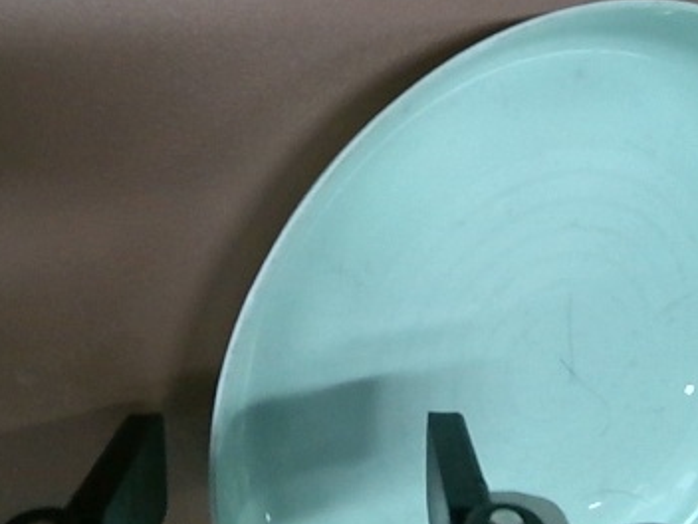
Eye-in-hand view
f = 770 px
Input: Follow the gripper's pointing line: does it get within 3 centimetres of the green plate at (574,312)?
Output: No.
Input: How far to go forward till I'm level with the green plate at (574,312)? A rough figure will do.
Output: 3 centimetres.
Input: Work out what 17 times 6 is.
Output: It's 102
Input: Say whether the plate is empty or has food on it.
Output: The plate is empty.
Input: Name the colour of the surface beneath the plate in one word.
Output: Brown
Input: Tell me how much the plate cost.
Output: Can't tell from the photo.
